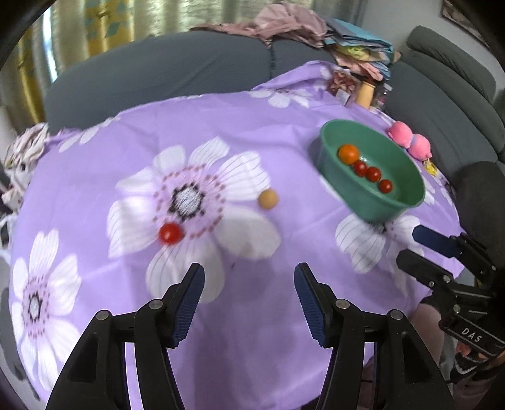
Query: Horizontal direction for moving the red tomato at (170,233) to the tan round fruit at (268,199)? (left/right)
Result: right
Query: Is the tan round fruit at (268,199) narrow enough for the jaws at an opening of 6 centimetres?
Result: yep
